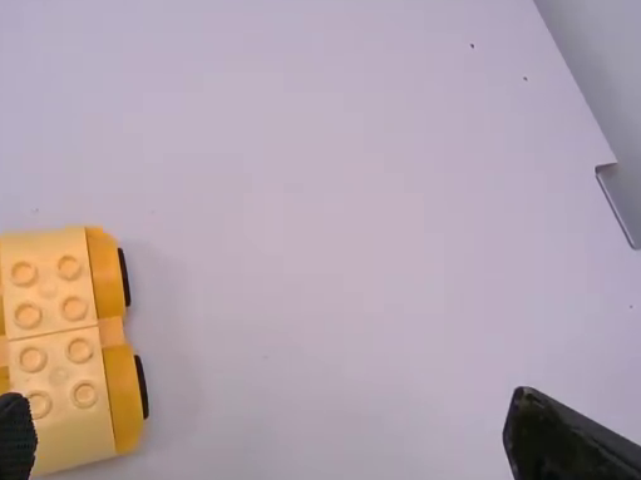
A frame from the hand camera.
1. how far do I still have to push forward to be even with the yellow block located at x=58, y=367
Roughly 6.6 cm ahead of the tips.
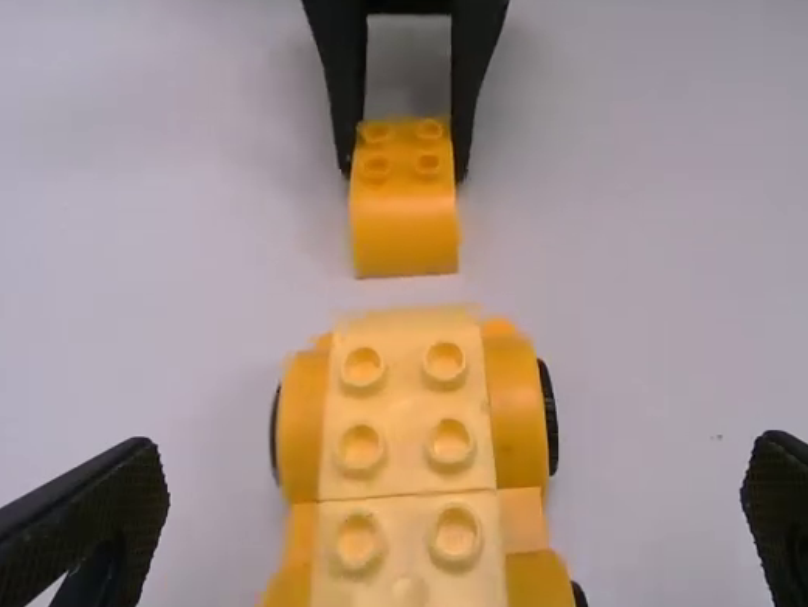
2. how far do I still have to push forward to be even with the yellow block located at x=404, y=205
Roughly 9.6 cm ahead of the tips.
